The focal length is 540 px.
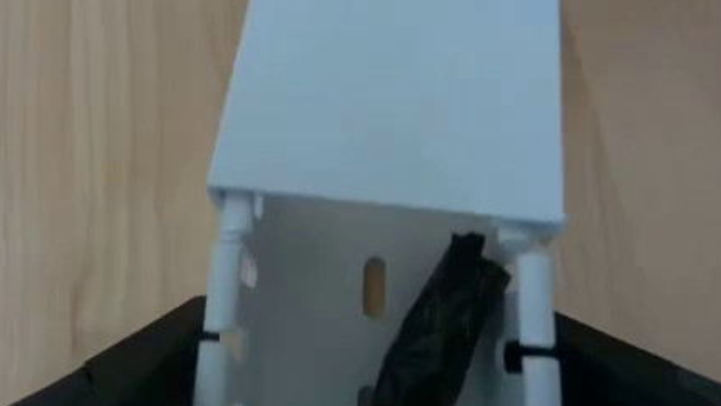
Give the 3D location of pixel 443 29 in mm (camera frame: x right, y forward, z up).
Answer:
(13, 86, 27)

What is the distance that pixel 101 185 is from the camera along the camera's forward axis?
130 mm

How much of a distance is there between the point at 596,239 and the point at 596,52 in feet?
0.154

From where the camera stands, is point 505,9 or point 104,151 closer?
point 505,9

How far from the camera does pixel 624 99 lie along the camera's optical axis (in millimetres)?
134

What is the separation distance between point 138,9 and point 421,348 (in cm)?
11.8

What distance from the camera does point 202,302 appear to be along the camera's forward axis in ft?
0.326

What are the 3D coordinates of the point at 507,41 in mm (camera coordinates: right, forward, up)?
(22, 86, 25)

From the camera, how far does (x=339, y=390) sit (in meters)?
0.100

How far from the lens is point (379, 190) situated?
76 mm

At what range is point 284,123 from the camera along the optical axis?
79mm

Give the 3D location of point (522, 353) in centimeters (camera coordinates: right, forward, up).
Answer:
(2.4, 8.1, -2.2)

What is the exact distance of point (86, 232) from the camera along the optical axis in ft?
0.414

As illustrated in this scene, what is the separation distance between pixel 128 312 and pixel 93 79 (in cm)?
6.3

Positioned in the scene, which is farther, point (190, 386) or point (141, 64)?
point (141, 64)

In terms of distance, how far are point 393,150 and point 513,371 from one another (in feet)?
0.126

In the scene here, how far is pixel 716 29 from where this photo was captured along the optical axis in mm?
139

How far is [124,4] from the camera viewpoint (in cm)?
14.5

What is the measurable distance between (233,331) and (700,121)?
117 mm

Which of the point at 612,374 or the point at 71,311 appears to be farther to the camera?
the point at 71,311

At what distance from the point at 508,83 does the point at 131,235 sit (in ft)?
0.299
